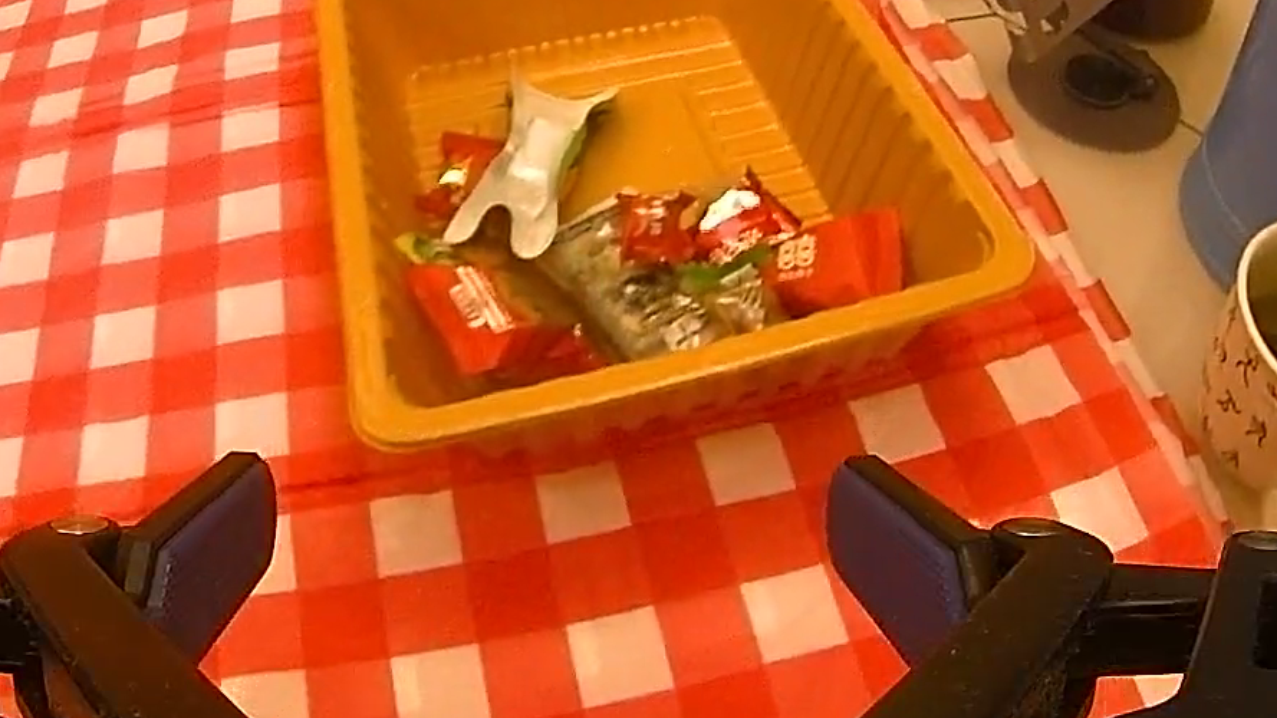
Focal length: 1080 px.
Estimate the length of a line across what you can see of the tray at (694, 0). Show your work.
Real size ≈ 21.5 cm
Edges: (332, 212), (936, 108)
Size in the image = sqrt((936 - 332)^2 + (212 - 108)^2) = 613 px
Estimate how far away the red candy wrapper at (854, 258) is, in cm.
38.7
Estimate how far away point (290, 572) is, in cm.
33.1
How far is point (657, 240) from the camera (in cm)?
37.4
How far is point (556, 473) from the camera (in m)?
0.349
